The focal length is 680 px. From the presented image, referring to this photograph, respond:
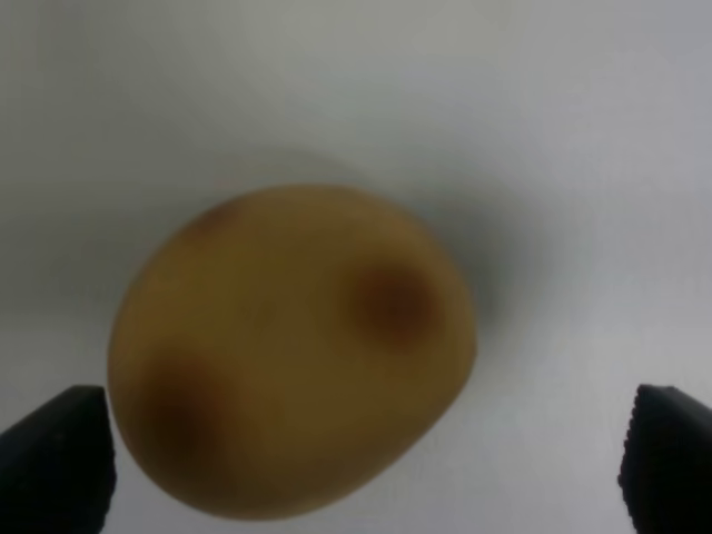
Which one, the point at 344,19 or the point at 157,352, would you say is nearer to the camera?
the point at 157,352

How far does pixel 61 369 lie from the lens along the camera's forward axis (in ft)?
0.529

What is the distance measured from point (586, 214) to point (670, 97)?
0.031m

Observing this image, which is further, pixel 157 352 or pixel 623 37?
pixel 623 37

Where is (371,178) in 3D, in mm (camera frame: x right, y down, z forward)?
(3, -20, 154)

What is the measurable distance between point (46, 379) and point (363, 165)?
9.0 centimetres

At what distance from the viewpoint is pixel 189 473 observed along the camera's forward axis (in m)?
0.109

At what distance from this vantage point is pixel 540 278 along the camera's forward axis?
157mm

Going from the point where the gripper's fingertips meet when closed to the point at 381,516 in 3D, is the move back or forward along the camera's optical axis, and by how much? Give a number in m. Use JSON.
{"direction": "forward", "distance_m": 0.046}

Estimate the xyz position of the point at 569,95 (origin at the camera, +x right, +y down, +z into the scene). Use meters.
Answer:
(0.047, -0.038, 0.151)

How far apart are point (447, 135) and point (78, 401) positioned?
0.306ft

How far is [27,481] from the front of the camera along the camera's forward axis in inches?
3.69

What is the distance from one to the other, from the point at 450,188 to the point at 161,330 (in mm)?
75

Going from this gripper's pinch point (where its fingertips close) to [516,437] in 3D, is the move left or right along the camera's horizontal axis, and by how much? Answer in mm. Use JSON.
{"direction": "right", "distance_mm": 35}

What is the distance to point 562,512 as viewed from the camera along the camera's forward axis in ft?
0.543

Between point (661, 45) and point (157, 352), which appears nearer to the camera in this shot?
point (157, 352)

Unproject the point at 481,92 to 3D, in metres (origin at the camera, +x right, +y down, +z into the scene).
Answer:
(0.027, -0.039, 0.151)

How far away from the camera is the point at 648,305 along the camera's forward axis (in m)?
0.158

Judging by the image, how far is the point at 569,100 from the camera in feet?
0.497

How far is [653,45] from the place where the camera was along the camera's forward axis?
0.150 meters

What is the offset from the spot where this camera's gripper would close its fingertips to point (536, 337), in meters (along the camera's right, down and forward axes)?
(0.039, -0.014, 0.039)

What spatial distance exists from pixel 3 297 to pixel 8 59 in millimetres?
54

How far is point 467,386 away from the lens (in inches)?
6.34

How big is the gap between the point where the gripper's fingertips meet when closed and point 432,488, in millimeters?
53

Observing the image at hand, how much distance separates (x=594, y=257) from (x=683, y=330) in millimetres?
27
